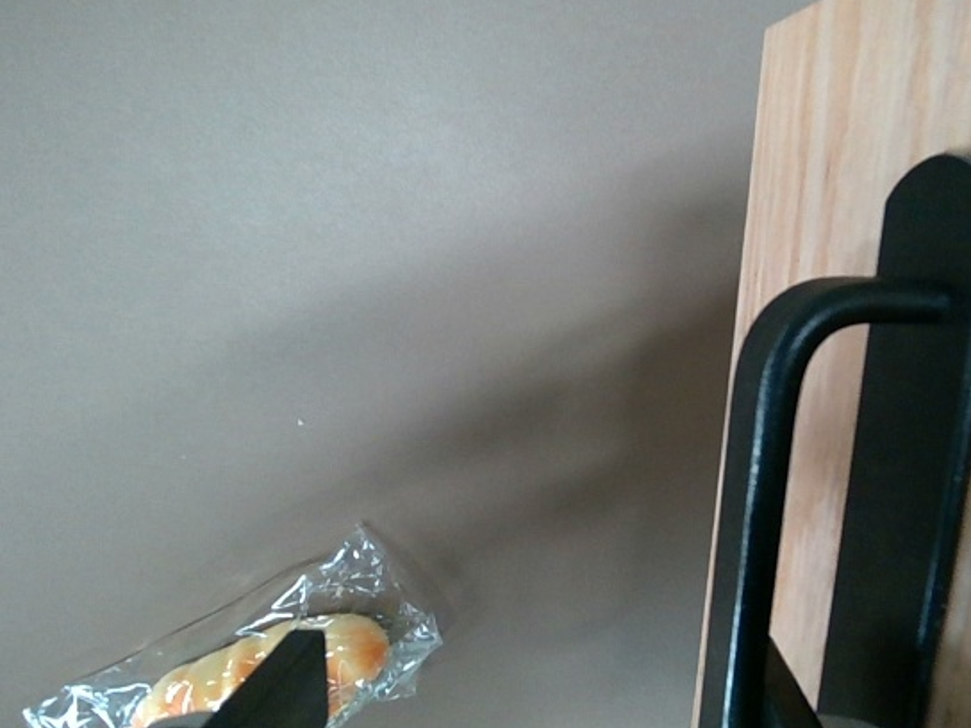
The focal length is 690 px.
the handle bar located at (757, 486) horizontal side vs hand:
right
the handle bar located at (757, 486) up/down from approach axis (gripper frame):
up by 4.6 cm
